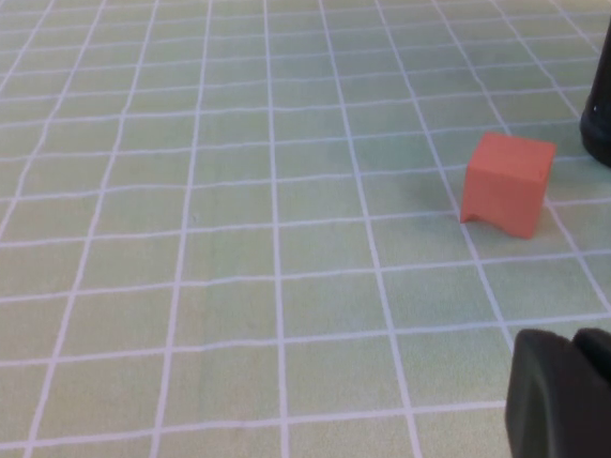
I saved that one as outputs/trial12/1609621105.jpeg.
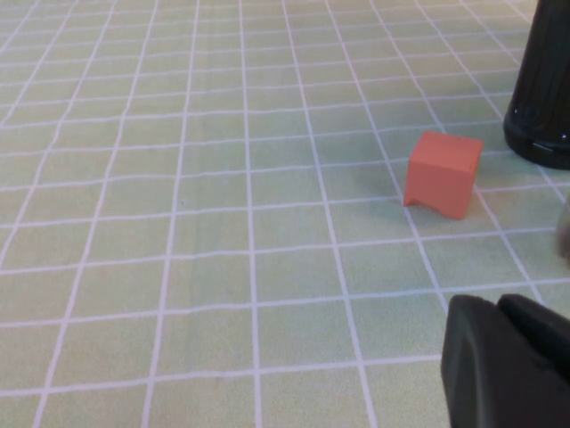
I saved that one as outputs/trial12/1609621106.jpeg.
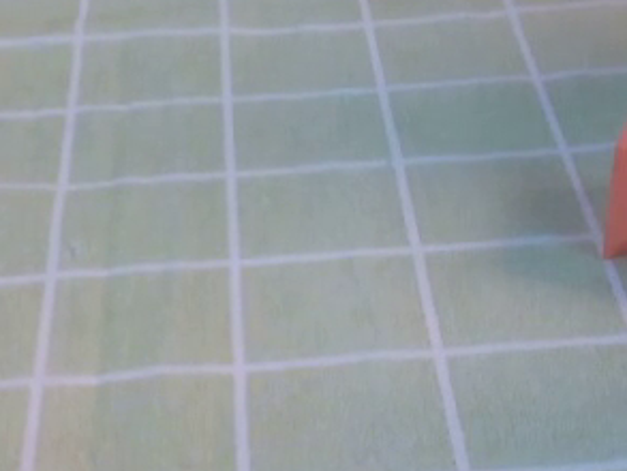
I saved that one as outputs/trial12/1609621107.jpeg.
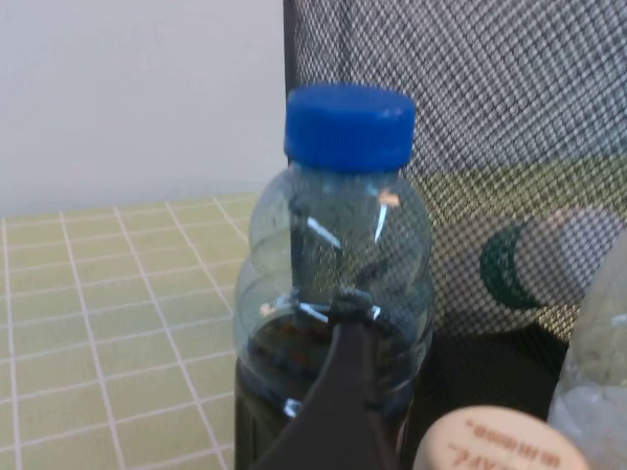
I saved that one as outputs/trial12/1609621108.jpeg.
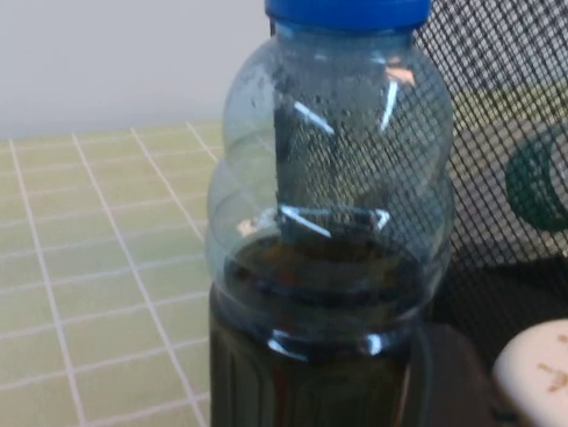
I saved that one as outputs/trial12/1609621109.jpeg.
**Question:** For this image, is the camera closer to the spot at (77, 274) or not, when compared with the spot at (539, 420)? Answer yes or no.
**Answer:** no

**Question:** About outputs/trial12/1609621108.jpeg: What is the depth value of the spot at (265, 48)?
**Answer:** 60.5cm

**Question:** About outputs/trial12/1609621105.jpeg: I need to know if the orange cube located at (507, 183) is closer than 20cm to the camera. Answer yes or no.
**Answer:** no

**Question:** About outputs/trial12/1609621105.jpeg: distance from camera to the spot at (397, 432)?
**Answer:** 24.1cm

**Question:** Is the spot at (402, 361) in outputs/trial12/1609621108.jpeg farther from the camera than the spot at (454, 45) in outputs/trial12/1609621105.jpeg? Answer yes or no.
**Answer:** no

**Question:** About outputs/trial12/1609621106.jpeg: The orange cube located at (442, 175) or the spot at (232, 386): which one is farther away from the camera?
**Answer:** the orange cube located at (442, 175)

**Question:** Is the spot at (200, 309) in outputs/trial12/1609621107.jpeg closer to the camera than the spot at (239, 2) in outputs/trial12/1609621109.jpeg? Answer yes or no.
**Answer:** yes

